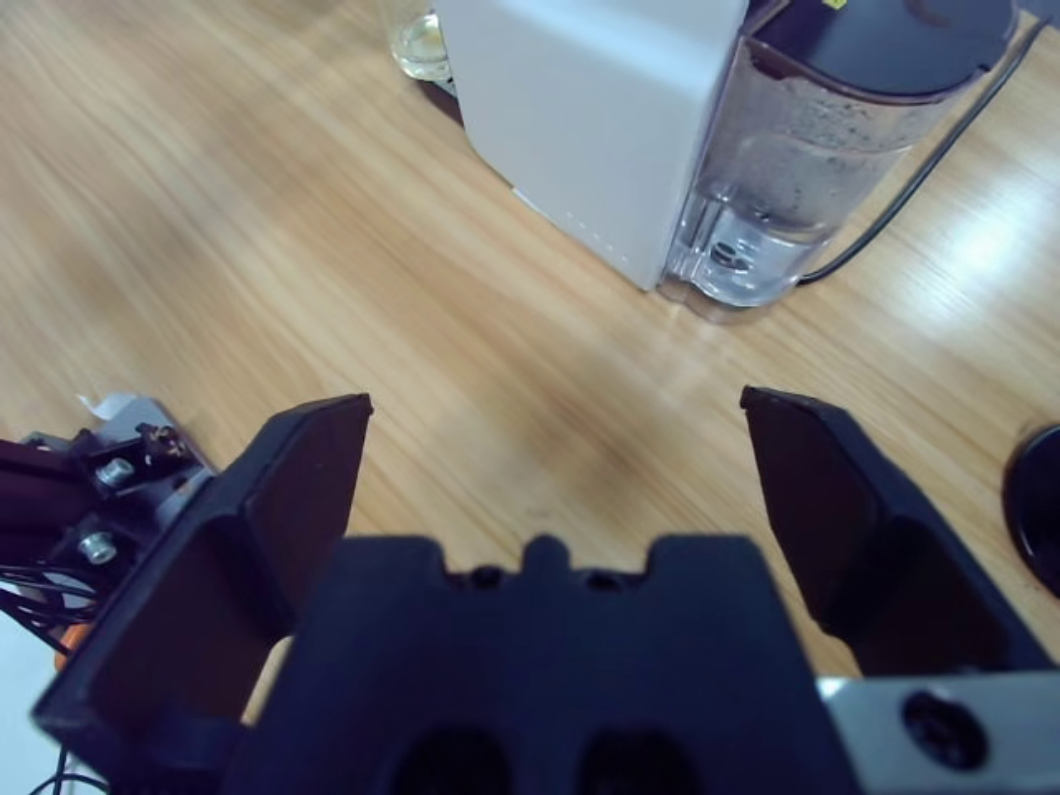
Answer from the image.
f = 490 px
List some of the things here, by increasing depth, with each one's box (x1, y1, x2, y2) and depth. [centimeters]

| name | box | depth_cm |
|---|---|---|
| black round object | [754, 0, 1017, 103] | 15.6 |
| white coffee machine | [436, 0, 1017, 308] | 21.0 |

